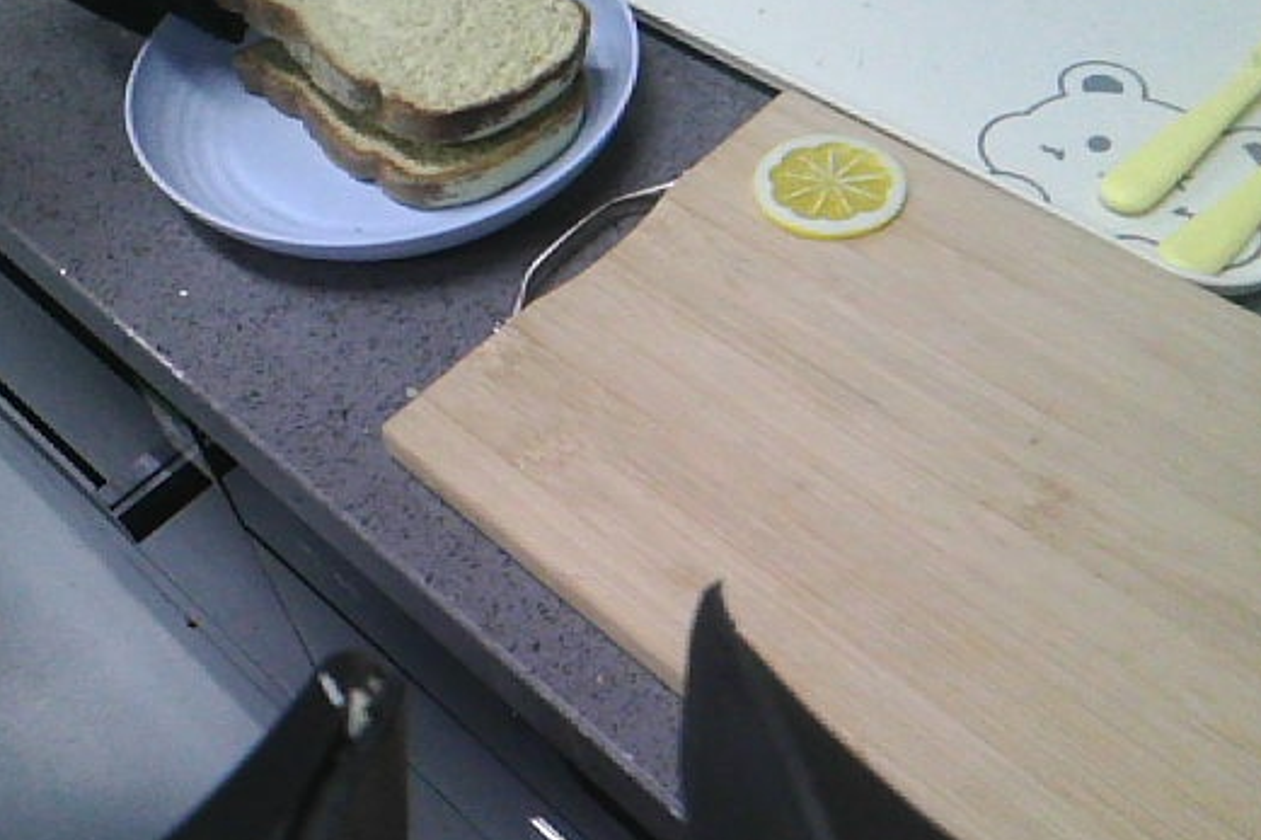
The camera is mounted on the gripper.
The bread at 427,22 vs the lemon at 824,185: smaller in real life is the lemon.
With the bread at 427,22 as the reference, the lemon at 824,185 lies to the right in the picture.
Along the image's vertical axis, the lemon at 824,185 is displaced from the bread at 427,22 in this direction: down.
